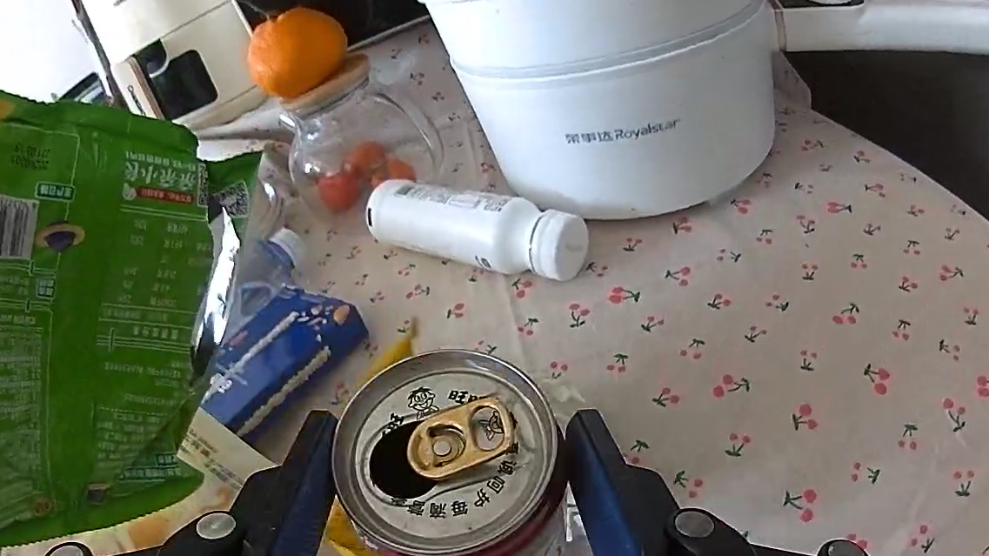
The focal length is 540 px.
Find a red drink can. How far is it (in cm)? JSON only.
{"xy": [444, 449], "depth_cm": 10.8}
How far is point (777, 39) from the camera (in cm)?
27.4
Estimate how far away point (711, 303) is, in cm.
26.6
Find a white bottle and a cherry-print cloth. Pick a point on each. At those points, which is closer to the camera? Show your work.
White bottle: pixel (479, 231), depth ≈ 32.6 cm
Cherry-print cloth: pixel (845, 371), depth ≈ 20.3 cm
Depths: 20.3 < 32.6
Closer to the camera: cherry-print cloth
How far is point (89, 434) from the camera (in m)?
0.178
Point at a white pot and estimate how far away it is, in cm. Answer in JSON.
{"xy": [612, 77], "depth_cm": 25.5}
